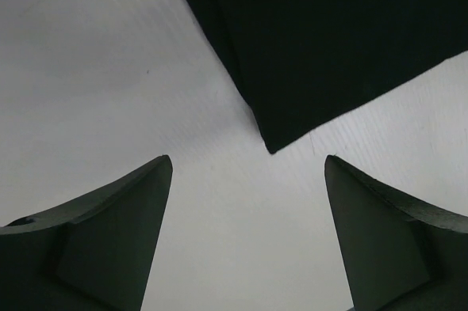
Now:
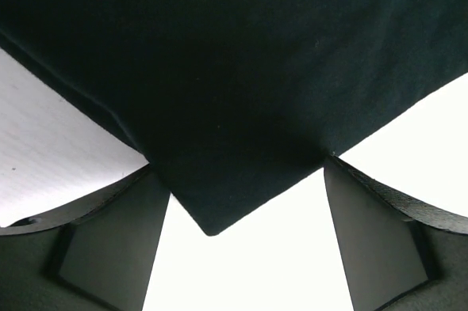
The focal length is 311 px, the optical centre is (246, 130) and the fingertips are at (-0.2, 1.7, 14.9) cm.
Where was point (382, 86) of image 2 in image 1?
[411, 45]
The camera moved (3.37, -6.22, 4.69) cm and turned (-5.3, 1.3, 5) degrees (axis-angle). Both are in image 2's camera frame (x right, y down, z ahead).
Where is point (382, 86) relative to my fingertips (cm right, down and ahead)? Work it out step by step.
In image 1: (411, 45)
Lens distortion: small
Corrected for the turn = (411, 45) rotated by (5.3, -1.3, -5) degrees = (398, 0)
Shift in y = 0 - 86 = -86 px
Pixels from centre = 0 - 130 = -130 px
Depth = (focal length * move down - pixels from centre * move ahead) / shift = (311 * (-6.22) - (-130) * 4.69) / (-86) = (-1934.42 - (-609.7)) / (-86) = -1324.72 / (-86) = 15.4 cm
Right of the camera = (x - centre x) * depth / focal length = (382 - 246) * 15.4 / 311 = 6.7 cm
Down from the camera = (y - centre y) * depth / focal length = (86 - 130) * 15.4 / 311 = -2.2 cm
Offset = (right, down, depth) - fingertips = (6.7, -2.2, 15.4) - (-0.2, 1.7, 14.9) = (6.9, -3.9, 0.5) cm
Would closing now pinch that exact spot? no
